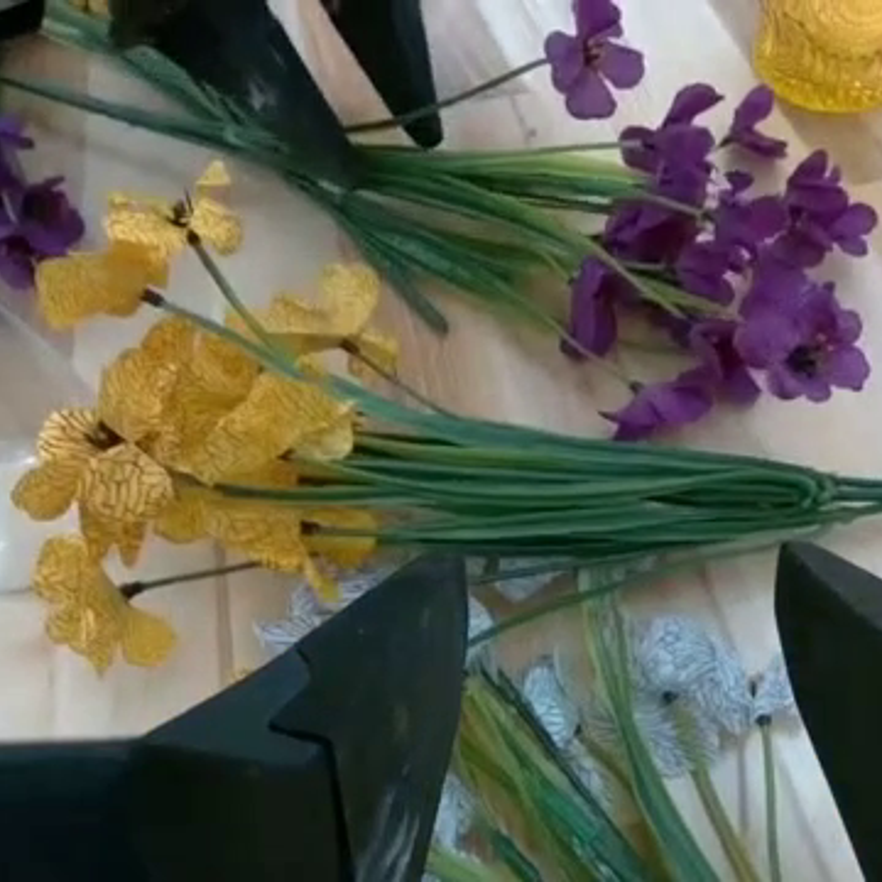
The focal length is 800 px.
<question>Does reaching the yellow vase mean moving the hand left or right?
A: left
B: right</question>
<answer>B: right</answer>
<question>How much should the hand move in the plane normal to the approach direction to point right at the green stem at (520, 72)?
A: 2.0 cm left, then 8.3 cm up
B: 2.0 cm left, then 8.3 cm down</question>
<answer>A: 2.0 cm left, then 8.3 cm up</answer>
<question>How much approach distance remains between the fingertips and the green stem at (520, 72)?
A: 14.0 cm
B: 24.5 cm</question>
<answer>B: 24.5 cm</answer>
